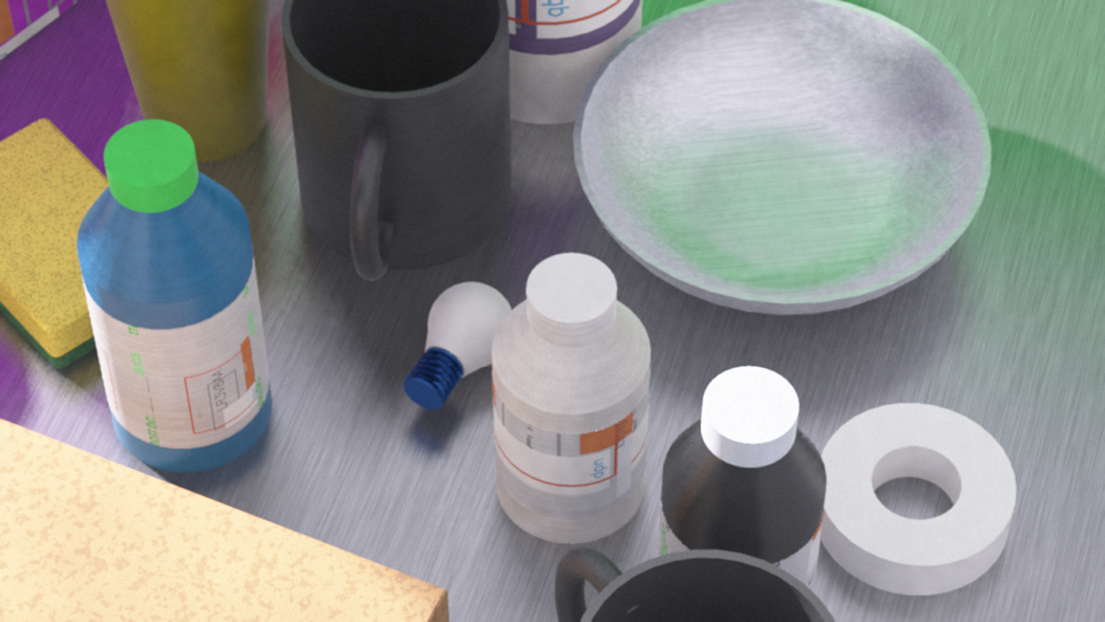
Operator: Camera distance of the bottle at (x=174, y=305) (metres)? Digits only.
Robot: 0.96
Operator: How far does the spot at pixel (x=227, y=232) lie from the point of view of this shot (metres)? Digits only.
Robot: 0.96
Operator: camera to the spot at pixel (x=665, y=491) distance pls
In metres, please. Digits only.
Robot: 0.92
Operator: How far off is the bulb at (x=456, y=341) from the bowl at (x=781, y=152) (metres)? Digits only.
Robot: 0.17
Operator: In this picture, how far from the camera is the spot at pixel (x=917, y=156) (metres)? Digits only.
Robot: 1.11
Operator: Compute the depth of the bulb at (x=456, y=341) in camera coordinates. In metres, please. Digits only.
Robot: 1.04
